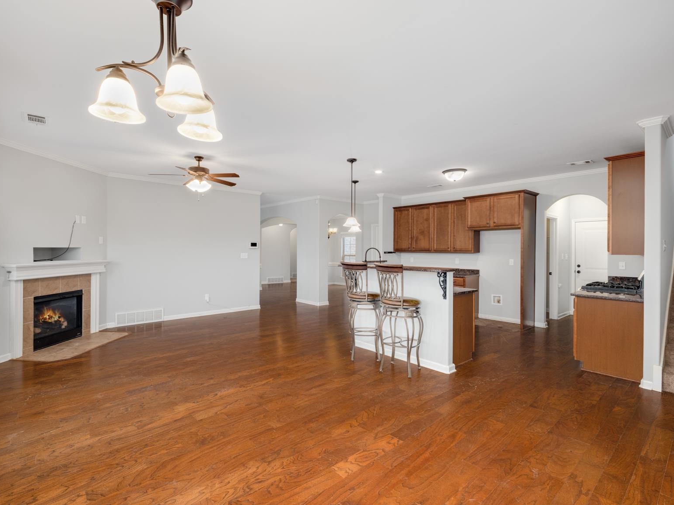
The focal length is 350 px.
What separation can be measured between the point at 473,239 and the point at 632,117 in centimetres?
349

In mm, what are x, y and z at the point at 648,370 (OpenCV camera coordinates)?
(3012, 1141, 3504)

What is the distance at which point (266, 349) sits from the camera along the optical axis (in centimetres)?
462

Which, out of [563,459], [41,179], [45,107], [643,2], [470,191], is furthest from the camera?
[470,191]

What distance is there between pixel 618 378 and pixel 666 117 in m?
2.59

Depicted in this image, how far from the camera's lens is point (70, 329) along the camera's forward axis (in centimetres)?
499

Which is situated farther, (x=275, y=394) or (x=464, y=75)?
(x=275, y=394)

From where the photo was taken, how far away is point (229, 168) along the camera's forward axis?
542 centimetres

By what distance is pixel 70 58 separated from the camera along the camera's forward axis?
7.42 ft

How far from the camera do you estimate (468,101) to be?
3.00 m

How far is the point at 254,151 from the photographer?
14.6ft

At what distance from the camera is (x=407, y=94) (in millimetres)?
2852

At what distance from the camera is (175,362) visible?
4.03m

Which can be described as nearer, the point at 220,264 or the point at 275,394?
the point at 275,394

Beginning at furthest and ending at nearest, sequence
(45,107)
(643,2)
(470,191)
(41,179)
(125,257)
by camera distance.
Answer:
(470,191)
(125,257)
(41,179)
(45,107)
(643,2)

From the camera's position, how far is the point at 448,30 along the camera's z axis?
2.03 meters

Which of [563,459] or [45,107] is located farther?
[45,107]

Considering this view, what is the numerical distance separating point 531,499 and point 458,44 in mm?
2631

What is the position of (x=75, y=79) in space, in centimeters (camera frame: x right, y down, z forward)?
(-194, -128, 255)

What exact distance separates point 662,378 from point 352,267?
318 centimetres

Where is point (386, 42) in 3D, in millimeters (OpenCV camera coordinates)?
(298, -1273, 2136)

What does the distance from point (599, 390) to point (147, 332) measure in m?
5.79

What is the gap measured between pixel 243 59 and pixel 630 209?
4334 millimetres
